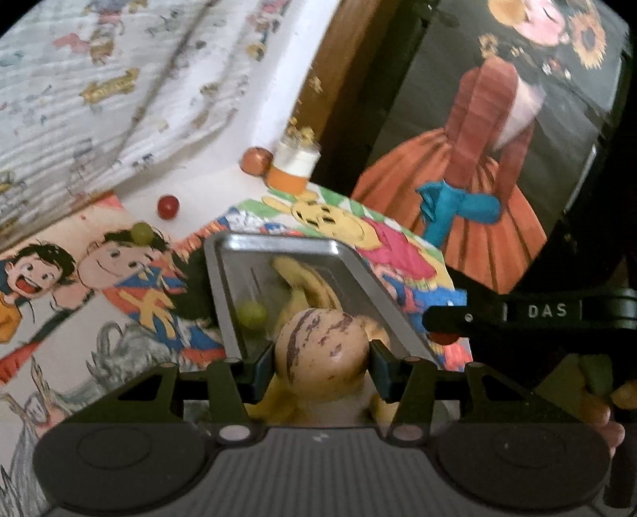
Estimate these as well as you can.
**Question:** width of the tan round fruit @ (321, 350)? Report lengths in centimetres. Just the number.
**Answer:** 4.3

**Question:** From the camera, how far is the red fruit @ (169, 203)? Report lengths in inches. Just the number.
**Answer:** 13.0

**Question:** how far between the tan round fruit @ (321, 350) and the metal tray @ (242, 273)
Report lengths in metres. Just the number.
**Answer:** 0.206

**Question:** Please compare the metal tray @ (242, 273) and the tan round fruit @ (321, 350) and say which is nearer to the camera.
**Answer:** tan round fruit

